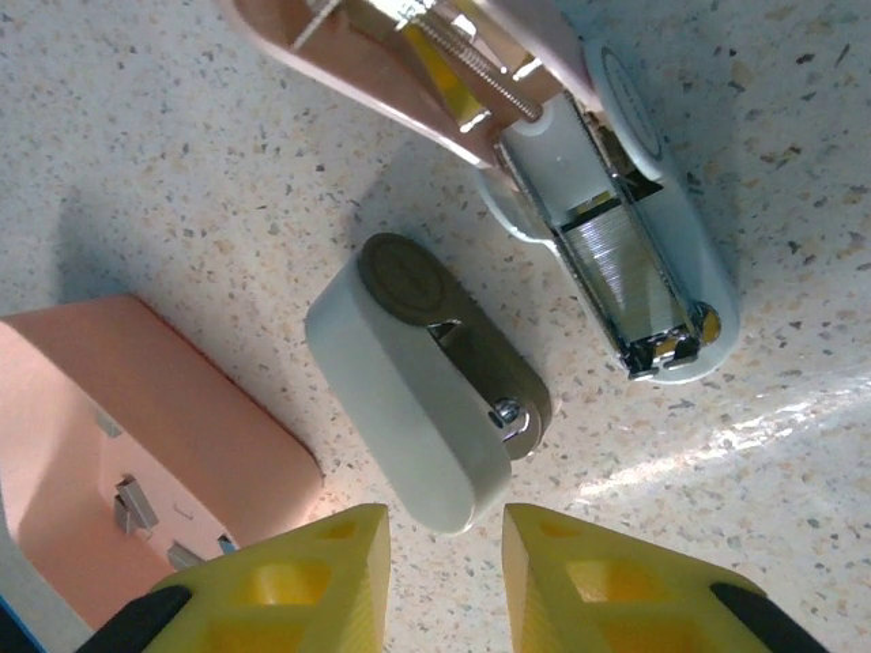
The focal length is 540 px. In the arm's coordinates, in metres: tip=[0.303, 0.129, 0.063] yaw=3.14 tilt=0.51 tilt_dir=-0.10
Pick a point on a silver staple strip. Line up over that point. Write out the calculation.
Silver staple strip: at (619, 272)
Spot straight below the gripper: (486, 473)
Offset right in the image ≈ 0.018 m
Offset up in the image ≈ 0.039 m
Image right, in the arm's axes = (cos(yaw), sin(yaw)) = (cos(3.14), sin(3.14)) = (-1.000, 0.002)
Image up, in the arm's axes = (-sin(yaw), cos(yaw)) = (-0.002, -1.000)
Move = offset right × image right + offset up × image up = 0.018 × (-1.000, 0.002) + 0.039 × (-0.002, -1.000) = (-0.018, -0.039) m
New position = tip + move = (0.303, 0.129) + (-0.018, -0.039) = (0.285, 0.090) m
Length of the move = √((-0.018)² + (-0.039)²) = 0.043 m
Lined up before the move (within 0.02 m)? 0.043 ≥ 0.02, so no
